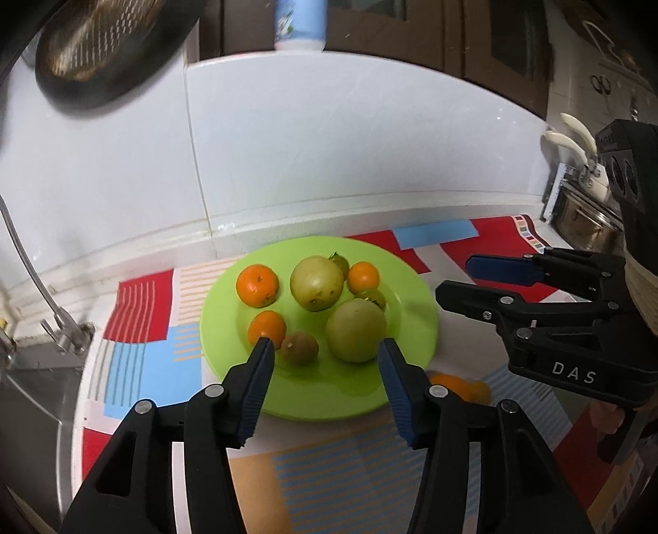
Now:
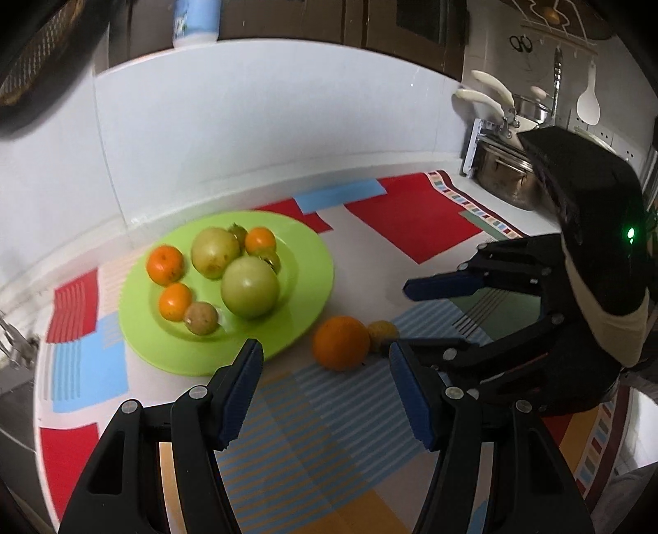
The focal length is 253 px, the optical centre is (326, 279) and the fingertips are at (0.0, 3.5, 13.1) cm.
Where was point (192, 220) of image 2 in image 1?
[286, 239]
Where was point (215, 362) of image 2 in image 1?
[300, 403]
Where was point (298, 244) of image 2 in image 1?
[401, 285]
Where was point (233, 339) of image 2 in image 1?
[324, 383]
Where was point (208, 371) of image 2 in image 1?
[291, 413]
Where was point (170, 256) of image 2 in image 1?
[266, 278]
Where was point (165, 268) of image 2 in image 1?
[258, 291]
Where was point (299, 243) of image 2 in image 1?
[402, 284]
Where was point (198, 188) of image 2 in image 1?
[295, 205]
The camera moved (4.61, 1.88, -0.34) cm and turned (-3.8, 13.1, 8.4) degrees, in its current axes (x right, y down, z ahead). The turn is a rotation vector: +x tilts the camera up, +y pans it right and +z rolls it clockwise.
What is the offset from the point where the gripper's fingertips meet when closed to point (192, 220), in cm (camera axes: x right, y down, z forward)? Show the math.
In image 1: (286, 239)
Lens distortion: too large to triangulate
Estimated depth ≈ 28.8 cm
Right of the camera ≈ -17.3 cm
Down from the camera ≈ -7.5 cm
Offset = (right, down, depth) − fingertips = (-17.3, -7.5, 28.8) − (0.0, 3.5, 13.1) = (-17.3, -11.0, 15.7) cm
Between the fingers? no
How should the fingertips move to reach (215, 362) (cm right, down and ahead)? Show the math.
In image 1: (300, 403)
Lens distortion: too large to triangulate
Estimated depth ≈ 16.0 cm
Right of the camera ≈ -7.8 cm
Down from the camera ≈ 5.9 cm
Offset = (right, down, depth) − fingertips = (-7.8, 5.9, 16.0) − (0.0, 3.5, 13.1) = (-7.8, 2.4, 2.9) cm
Between the fingers? no
